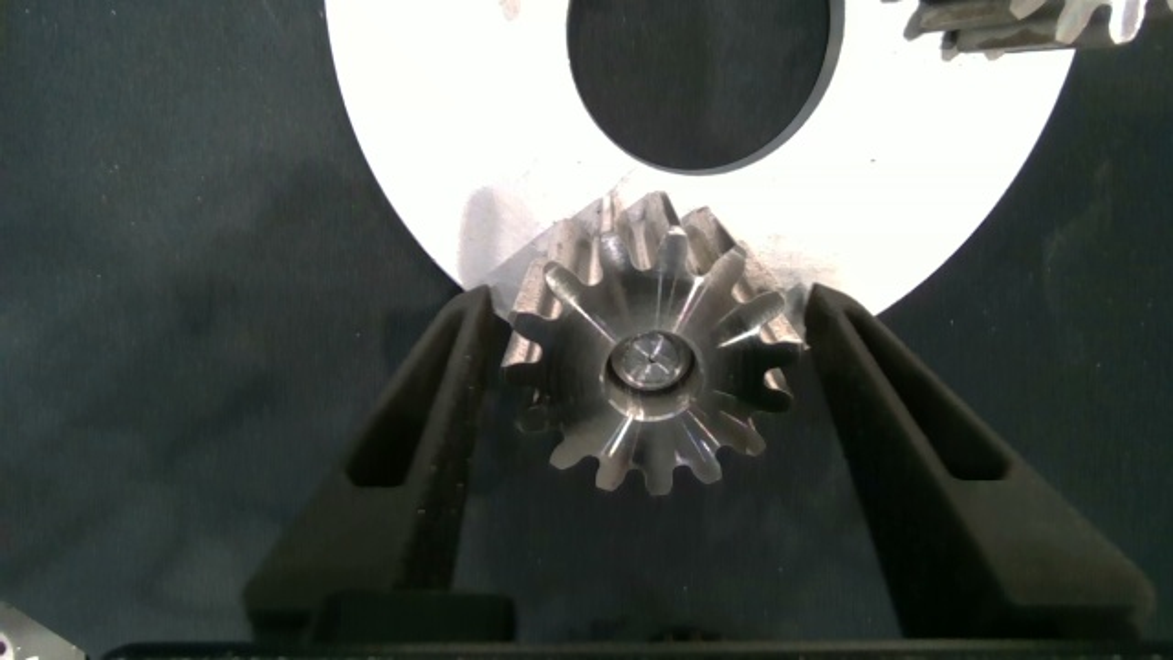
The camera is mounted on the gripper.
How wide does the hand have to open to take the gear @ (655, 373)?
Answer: The gear @ (655, 373) is approximately 5.0 centimeters in width.
